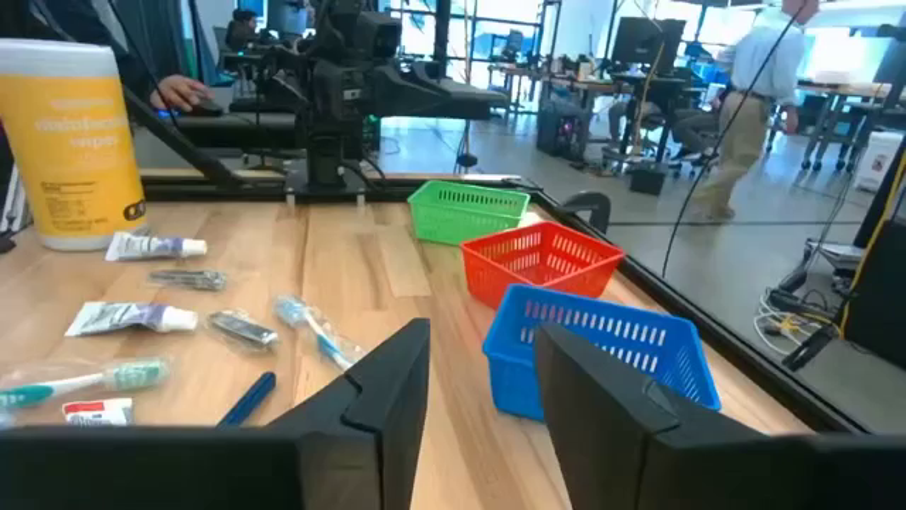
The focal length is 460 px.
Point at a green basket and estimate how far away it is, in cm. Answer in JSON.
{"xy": [460, 211], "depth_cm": 58.8}
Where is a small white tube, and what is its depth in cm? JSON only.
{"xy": [130, 247], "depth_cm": 49.8}
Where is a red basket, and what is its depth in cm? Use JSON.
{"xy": [542, 255], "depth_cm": 57.0}
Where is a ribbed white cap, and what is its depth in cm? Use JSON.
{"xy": [36, 57], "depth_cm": 42.9}
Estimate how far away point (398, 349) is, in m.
0.086
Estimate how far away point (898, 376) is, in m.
1.827
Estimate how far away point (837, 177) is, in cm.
491.4
